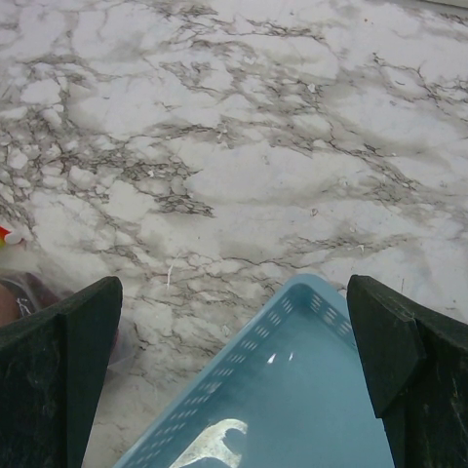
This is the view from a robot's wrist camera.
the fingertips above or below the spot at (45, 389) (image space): Above
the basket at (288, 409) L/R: Right
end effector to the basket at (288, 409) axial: 1.3cm
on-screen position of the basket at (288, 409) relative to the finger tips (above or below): Below
